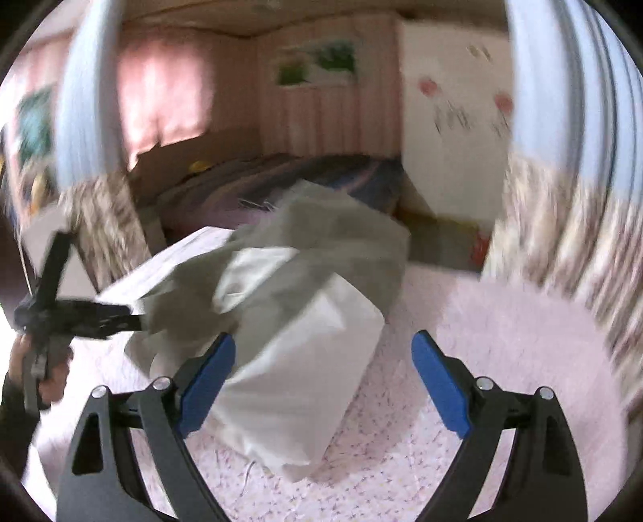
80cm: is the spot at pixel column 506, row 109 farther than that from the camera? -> Yes.
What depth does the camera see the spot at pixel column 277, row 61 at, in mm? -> 2681mm.
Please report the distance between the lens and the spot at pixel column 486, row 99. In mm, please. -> 1595mm.
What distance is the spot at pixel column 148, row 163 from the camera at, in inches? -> 81.2in.
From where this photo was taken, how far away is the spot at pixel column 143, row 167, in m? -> 2.022m.
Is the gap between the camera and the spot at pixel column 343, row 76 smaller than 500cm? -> Yes.
